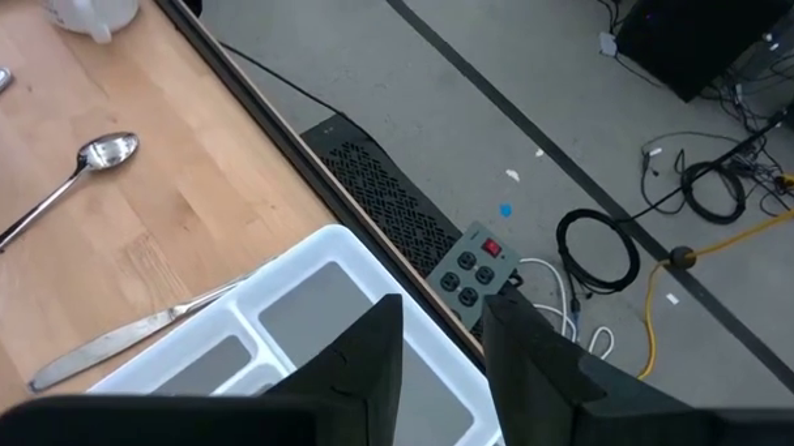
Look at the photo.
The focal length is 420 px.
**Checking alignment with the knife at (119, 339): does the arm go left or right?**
Left

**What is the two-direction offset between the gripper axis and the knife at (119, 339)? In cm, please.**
Left: 26.0 cm / down: 15.9 cm

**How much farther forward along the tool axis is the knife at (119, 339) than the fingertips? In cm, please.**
About 21.8 cm

